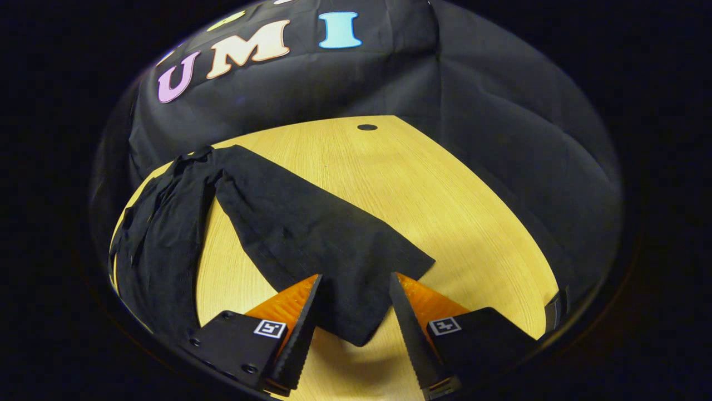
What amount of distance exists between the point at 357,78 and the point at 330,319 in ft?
2.708

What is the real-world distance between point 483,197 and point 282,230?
0.265m

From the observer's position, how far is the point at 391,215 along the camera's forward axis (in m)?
0.196

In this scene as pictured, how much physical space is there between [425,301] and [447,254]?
0.082 meters

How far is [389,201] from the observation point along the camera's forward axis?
212mm

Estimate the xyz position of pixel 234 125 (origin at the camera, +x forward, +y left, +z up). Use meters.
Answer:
(0.548, 0.482, 0.434)

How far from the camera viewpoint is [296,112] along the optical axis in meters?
0.596

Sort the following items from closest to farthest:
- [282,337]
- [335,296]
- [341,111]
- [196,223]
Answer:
1. [282,337]
2. [335,296]
3. [196,223]
4. [341,111]

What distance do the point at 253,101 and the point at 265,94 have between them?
55 mm

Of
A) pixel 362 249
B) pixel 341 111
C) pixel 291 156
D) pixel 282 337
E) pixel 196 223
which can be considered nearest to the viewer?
pixel 282 337

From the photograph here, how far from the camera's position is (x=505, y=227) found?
0.172 metres

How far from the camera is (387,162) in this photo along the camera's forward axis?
0.275 metres

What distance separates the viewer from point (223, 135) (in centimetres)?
56.2

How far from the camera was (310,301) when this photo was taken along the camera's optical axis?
0.332 ft

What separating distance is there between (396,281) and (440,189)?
0.166 meters

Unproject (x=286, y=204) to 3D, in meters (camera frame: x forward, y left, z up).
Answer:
(0.213, 0.078, 0.019)

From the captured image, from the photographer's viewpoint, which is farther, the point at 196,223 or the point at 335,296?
the point at 196,223

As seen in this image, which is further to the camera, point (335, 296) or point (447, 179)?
point (447, 179)

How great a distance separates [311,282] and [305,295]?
19mm

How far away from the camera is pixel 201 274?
147 mm

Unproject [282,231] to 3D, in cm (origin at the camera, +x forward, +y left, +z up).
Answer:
(18.3, 7.2, -1.7)

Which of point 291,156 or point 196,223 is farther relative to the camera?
point 291,156

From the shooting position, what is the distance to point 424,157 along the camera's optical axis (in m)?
0.287
